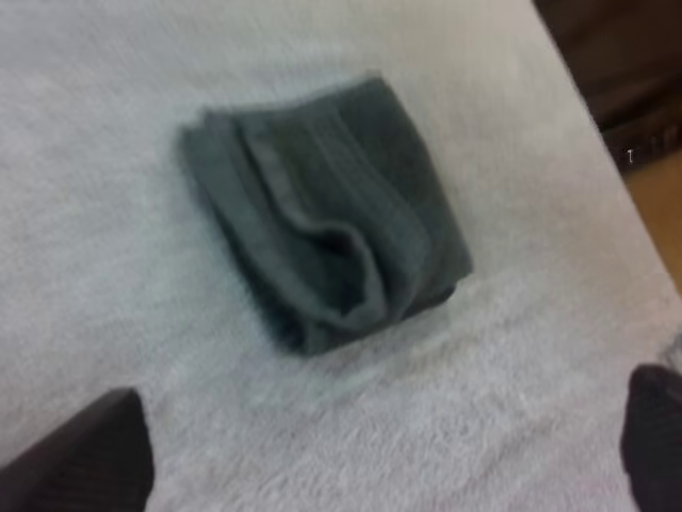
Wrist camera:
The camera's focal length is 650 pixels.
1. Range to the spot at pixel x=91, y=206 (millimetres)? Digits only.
264
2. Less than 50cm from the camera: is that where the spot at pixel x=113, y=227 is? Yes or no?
Yes
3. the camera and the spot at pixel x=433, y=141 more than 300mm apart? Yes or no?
Yes
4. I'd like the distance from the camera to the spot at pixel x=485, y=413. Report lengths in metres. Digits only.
0.349
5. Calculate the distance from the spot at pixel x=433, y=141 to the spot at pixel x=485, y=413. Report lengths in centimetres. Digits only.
17.3
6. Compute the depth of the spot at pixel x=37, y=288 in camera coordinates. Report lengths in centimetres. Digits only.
23.9
